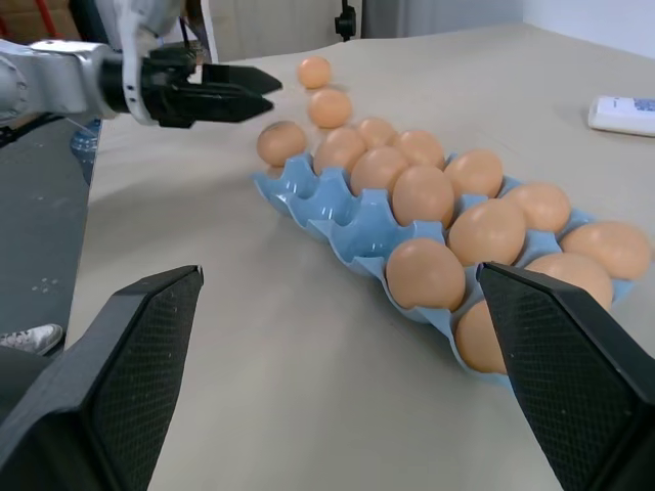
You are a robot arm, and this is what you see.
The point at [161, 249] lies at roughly 0.309 meters from the camera.
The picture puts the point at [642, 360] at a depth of 0.061 meters.
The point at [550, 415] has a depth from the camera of 0.074 meters.
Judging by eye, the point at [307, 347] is 0.231 meters from the camera.
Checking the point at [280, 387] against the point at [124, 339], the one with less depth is the point at [124, 339].
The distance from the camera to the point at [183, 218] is 0.339 meters.
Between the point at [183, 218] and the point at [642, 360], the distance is 0.326 meters.
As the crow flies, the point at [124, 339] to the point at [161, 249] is 0.262 meters.
